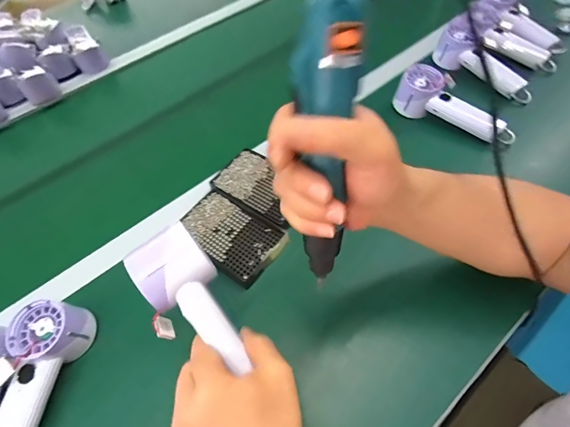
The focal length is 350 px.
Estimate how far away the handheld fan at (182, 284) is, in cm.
31.8
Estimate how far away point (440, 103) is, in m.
0.54
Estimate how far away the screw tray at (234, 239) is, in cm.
47.2
